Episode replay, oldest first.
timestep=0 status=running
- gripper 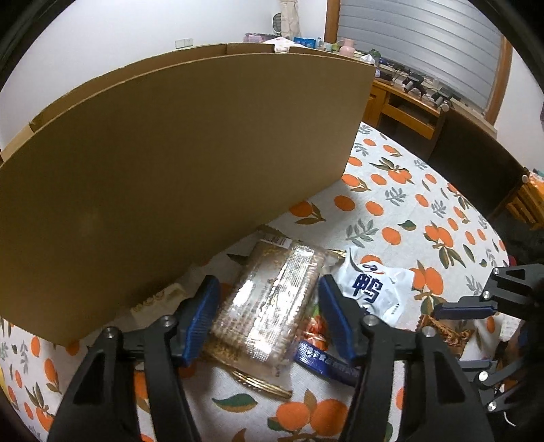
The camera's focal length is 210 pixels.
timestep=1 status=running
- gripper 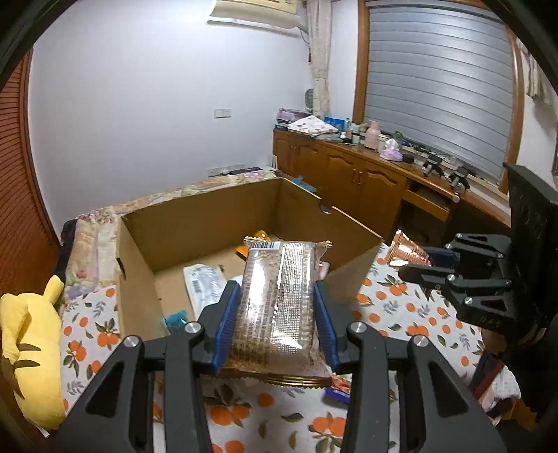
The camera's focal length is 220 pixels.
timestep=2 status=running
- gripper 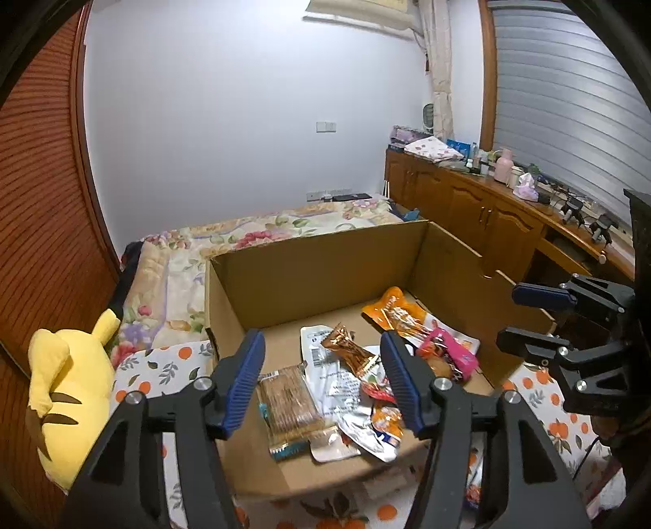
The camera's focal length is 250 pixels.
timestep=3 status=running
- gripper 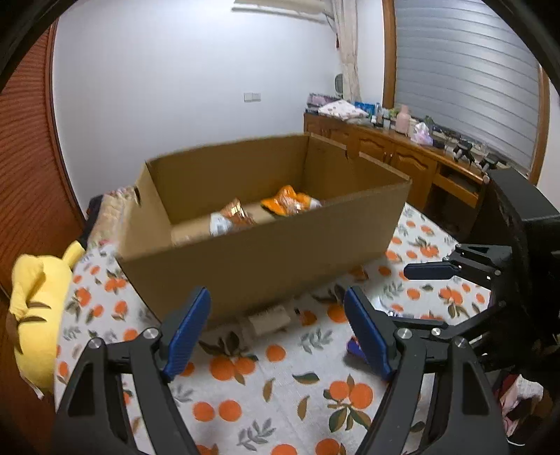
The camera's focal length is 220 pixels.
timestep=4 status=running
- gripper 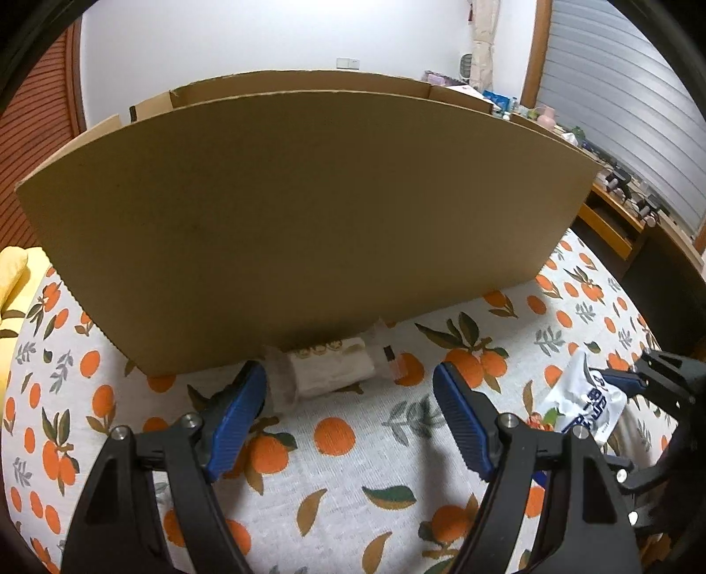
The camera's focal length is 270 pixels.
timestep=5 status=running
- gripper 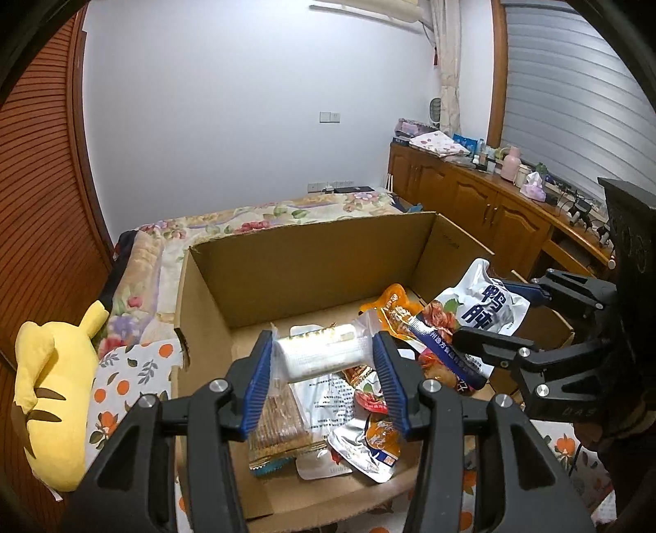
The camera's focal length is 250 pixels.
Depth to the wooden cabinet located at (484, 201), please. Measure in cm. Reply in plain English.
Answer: Measured from the camera, the wooden cabinet located at (484, 201) is 125.2cm away.
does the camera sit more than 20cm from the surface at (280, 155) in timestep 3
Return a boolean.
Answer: True
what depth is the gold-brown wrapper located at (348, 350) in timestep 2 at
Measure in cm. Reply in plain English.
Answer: The gold-brown wrapper located at (348, 350) in timestep 2 appears at a camera distance of 26.9cm.
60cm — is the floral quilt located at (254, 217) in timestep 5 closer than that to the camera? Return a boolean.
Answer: False
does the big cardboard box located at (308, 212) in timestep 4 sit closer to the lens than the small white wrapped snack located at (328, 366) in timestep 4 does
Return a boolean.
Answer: True
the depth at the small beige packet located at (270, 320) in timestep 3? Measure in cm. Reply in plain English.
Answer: The camera is separated from the small beige packet located at (270, 320) in timestep 3 by 20.1cm.
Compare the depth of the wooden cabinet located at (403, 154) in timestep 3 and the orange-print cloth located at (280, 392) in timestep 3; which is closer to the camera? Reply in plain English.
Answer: In the depth comparison of the wooden cabinet located at (403, 154) in timestep 3 and the orange-print cloth located at (280, 392) in timestep 3, the closer one is the orange-print cloth.
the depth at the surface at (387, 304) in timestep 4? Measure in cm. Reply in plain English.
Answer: The distance between the lens and the surface at (387, 304) in timestep 4 is 13.9cm.
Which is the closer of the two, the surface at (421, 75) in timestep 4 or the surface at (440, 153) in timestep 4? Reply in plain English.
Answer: Comparing the surface at (421, 75) in timestep 4 and the surface at (440, 153) in timestep 4, the smaller distance from the camera belongs to the surface at (440, 153) in timestep 4.
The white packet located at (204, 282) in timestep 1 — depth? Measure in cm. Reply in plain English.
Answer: The z-distance from the camera to the white packet located at (204, 282) in timestep 1 is 31.2cm.
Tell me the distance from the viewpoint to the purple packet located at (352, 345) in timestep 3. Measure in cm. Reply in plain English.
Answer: The purple packet located at (352, 345) in timestep 3 lies at roughly 17.9cm from the camera.
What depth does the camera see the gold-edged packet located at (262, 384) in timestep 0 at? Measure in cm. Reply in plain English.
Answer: Relative to the camera, the gold-edged packet located at (262, 384) in timestep 0 sits at a depth of 8.4cm.
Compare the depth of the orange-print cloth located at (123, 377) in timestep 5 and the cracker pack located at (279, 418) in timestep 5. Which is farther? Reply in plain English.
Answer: As for the orange-print cloth located at (123, 377) in timestep 5 and the cracker pack located at (279, 418) in timestep 5, the farther away is the orange-print cloth.
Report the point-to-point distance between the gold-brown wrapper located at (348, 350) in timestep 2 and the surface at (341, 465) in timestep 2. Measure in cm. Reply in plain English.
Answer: The direct distance between the gold-brown wrapper located at (348, 350) in timestep 2 and the surface at (341, 465) in timestep 2 works out to 12.8cm.
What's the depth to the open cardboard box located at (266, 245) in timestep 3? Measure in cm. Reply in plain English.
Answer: The open cardboard box located at (266, 245) in timestep 3 lies at roughly 16.2cm from the camera.
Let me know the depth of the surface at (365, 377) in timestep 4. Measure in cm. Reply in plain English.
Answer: The distance between the lens and the surface at (365, 377) in timestep 4 is 12.4cm.
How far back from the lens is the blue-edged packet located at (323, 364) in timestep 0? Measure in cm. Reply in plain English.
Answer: Along the camera's viewing axis, the blue-edged packet located at (323, 364) in timestep 0 is 9.5cm out.
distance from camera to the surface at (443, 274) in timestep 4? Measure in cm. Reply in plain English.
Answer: The distance between the lens and the surface at (443, 274) in timestep 4 is 13.6cm.
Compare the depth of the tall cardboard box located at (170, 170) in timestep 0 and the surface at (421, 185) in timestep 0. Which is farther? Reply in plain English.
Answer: When the tall cardboard box located at (170, 170) in timestep 0 and the surface at (421, 185) in timestep 0 are compared by camera distance, the farther is the surface at (421, 185) in timestep 0.
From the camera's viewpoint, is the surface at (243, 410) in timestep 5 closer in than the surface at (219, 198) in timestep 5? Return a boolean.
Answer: True
